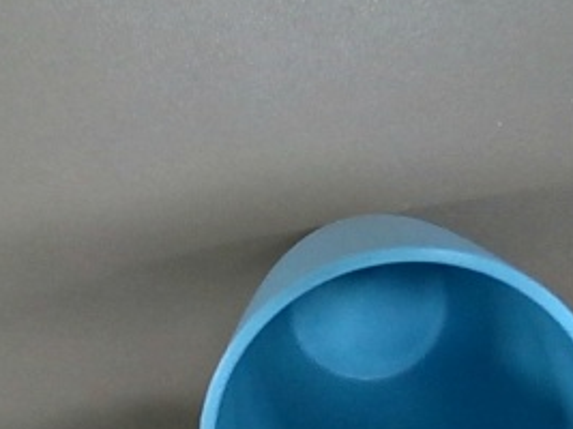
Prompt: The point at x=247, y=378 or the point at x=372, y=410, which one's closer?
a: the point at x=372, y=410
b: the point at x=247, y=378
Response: b

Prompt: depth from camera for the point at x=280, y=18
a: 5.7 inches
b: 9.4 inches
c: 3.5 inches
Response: b

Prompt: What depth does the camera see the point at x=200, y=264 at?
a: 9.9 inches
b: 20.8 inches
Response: a

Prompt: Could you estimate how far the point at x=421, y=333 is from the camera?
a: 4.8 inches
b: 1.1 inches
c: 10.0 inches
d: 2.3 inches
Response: c

